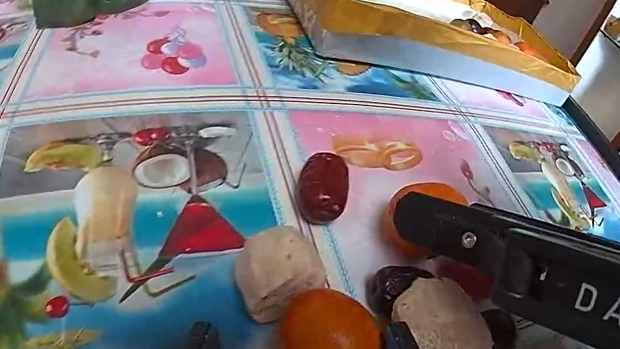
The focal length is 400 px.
**Question:** If the small orange fruit at column 331, row 338 and the red date were towed in a line straight toward the camera, would the red date be in front?
**Answer:** No

**Question:** In pixel coordinates where y counts downward from the top row, which of the red date or the small orange fruit at column 331, row 338 has the larger y value?
**Answer:** The small orange fruit

**Question:** Of the small orange fruit at column 331, row 338 and the red date, is the small orange fruit at column 331, row 338 the one that isn't nearer the camera?
**Answer:** No

